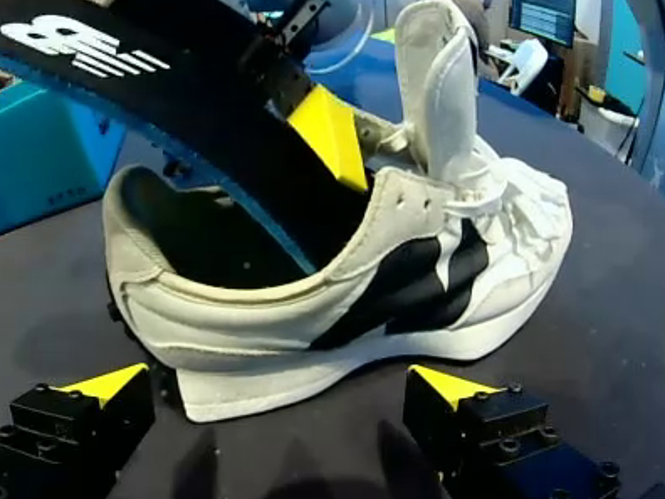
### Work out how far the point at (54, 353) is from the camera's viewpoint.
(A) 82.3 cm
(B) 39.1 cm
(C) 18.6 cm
(C)

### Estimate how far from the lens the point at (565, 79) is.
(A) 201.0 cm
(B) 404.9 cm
(A)

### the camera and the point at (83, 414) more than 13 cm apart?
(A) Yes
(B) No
(B)

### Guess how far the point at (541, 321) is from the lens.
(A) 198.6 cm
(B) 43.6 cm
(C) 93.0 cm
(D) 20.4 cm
(D)

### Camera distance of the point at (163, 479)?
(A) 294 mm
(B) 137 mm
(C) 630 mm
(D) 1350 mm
(B)

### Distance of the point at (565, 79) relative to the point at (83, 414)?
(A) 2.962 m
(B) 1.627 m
(A)

